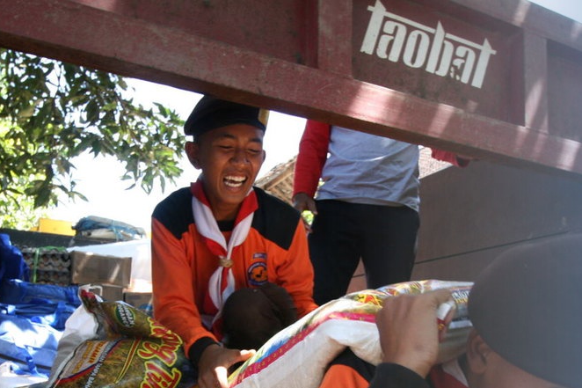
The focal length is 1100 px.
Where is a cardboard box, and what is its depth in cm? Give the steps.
Position in the image: (99, 269)
Edge pixels: (71, 266), (129, 273)
Apparent size = √((129 - 71)² + (273 - 266)²) = 58 px
Physical size ≈ 25.7 cm
Depth = focal length · physical size / apparent size = 1100 · 25.7 / 58 = 487.4 cm
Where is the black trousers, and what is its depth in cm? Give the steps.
Position in the image: (360, 244)
Edge pixels: (311, 259), (419, 225)
Apparent size = √((419 - 311)² + (259 - 225)²) = 113 px
Physical size ≈ 33.3 cm
Depth = focal length · physical size / apparent size = 1100 · 33.3 / 113 = 324.2 cm
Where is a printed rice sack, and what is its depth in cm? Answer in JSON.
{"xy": [310, 354], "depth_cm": 195.9}
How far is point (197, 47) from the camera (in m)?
2.116
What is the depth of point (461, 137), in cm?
243.3
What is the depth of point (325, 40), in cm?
226.7
